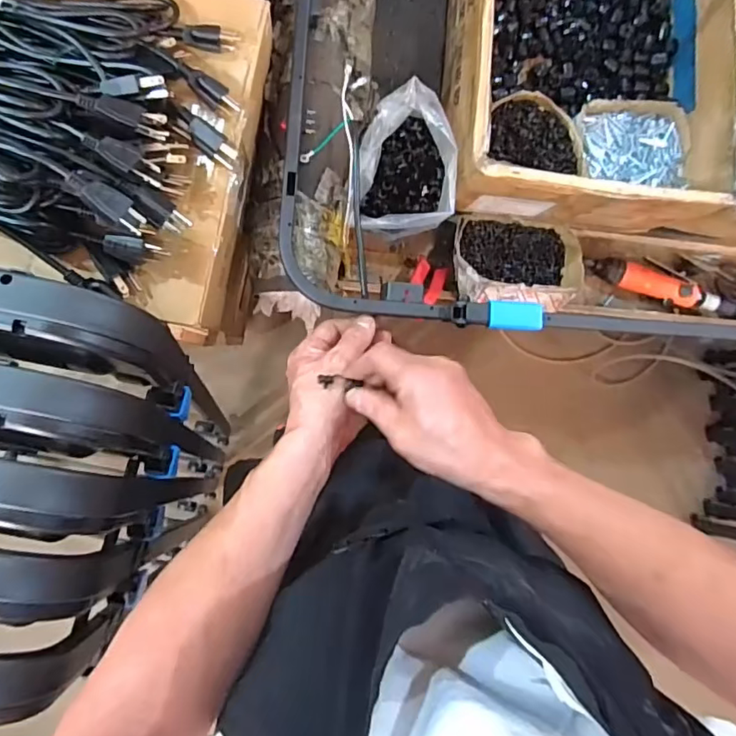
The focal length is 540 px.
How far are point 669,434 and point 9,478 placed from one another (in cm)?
163.7

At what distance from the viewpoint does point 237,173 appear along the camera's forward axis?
0.489 metres

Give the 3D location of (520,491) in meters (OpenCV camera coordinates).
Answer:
(0.109, 0.084, 0.428)

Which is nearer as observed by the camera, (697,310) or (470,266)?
(470,266)

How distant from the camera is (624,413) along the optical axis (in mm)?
1593

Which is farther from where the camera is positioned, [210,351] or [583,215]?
[210,351]

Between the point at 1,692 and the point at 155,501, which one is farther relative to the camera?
the point at 155,501

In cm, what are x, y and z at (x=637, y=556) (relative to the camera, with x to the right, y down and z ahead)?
(18.2, 12.1, 41.5)

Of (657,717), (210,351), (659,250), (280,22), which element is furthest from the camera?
(210,351)

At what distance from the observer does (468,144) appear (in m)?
0.625

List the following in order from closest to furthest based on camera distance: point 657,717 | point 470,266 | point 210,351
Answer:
point 657,717 → point 470,266 → point 210,351

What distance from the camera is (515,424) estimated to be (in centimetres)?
153.5

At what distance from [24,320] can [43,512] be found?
146mm

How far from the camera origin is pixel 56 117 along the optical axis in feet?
1.320

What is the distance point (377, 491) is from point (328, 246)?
28.8cm

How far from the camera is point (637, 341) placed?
1529 millimetres

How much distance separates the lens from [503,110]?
28.17 inches

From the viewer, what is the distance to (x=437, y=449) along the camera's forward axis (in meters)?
0.437

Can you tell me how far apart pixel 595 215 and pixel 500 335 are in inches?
29.95

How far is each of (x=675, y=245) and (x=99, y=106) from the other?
0.835 meters

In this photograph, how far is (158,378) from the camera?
1.678 feet

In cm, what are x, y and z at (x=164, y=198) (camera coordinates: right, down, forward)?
(-17.7, -14.9, 43.5)

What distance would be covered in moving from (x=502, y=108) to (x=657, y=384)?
115.4cm
